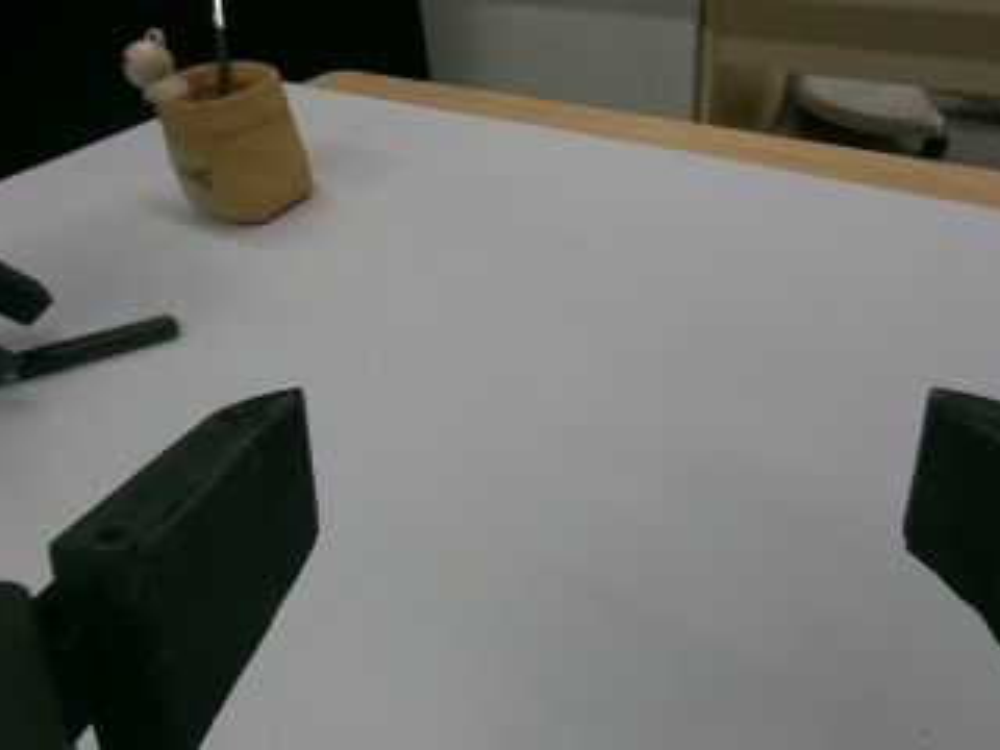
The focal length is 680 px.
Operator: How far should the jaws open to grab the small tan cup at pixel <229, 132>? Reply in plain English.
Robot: Something like 77 mm.
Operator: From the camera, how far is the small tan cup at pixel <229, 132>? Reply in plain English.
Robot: Estimated at 386 mm.
